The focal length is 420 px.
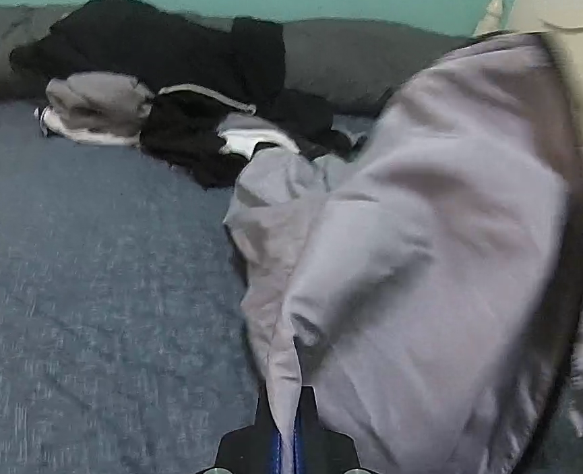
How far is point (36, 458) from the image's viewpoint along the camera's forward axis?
0.822 ft

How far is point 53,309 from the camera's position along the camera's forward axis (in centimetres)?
37.2

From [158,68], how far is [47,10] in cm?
41.0

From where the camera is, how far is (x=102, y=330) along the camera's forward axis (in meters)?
0.368

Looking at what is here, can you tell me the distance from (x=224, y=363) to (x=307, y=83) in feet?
2.477

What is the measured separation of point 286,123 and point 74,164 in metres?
0.408

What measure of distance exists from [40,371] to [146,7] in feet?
2.482

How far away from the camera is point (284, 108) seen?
0.819 meters

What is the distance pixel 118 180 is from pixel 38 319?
0.930ft

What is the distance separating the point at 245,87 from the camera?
0.802 metres

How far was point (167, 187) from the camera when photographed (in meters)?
0.599

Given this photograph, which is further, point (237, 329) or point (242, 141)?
point (242, 141)

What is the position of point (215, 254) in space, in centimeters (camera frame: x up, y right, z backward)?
(-2.1, -9.3, -50.0)

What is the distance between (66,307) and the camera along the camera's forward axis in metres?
0.378

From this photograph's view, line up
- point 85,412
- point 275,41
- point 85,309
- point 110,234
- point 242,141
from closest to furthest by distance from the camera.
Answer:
1. point 85,412
2. point 85,309
3. point 110,234
4. point 242,141
5. point 275,41

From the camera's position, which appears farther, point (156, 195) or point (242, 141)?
point (242, 141)

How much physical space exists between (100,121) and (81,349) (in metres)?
0.454

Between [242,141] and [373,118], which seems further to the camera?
[373,118]

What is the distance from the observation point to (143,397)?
324 millimetres

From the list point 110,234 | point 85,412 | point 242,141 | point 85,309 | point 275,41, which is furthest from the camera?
point 275,41

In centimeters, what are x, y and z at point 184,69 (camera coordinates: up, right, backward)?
(31.6, -19.5, -71.1)

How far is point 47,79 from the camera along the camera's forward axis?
0.675 m

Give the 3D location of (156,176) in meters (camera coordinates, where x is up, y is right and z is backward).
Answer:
(0.096, -0.208, -0.616)
